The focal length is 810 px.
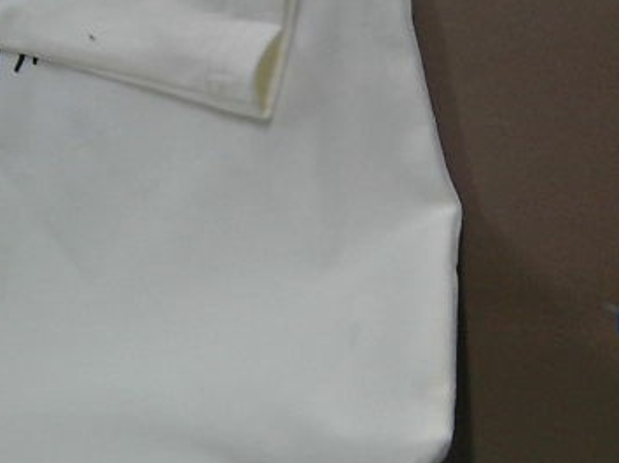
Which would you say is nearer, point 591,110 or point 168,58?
point 591,110

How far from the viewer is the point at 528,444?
253mm

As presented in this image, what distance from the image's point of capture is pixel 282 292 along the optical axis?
0.917 ft

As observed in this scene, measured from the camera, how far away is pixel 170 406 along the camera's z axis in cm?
29.5

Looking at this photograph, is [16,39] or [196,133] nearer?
[196,133]

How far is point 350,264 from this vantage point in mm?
267

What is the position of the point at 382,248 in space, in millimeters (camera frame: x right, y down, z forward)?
(23, 6, 260)

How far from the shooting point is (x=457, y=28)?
23.3 centimetres

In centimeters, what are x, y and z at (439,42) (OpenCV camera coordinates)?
(3.8, -5.5, 23.6)

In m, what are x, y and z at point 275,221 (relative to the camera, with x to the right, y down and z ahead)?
(-0.012, -0.004, 0.275)

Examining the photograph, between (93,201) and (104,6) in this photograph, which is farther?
(93,201)

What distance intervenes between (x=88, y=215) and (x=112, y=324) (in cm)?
4.4

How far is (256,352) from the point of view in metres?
0.283

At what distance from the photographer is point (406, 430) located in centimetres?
25.2

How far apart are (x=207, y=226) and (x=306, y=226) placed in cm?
4.0

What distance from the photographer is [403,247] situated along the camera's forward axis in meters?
0.256

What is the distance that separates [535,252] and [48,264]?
7.66 inches

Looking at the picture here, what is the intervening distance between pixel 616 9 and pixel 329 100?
8.6 cm

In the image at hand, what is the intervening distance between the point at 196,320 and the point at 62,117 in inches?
3.73

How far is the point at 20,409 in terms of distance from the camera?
33.1cm

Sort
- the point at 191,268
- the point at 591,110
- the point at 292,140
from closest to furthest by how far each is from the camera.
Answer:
the point at 591,110 < the point at 292,140 < the point at 191,268

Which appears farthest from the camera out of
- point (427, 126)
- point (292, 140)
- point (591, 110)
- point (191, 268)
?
point (191, 268)

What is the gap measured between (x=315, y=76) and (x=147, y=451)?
0.487 feet
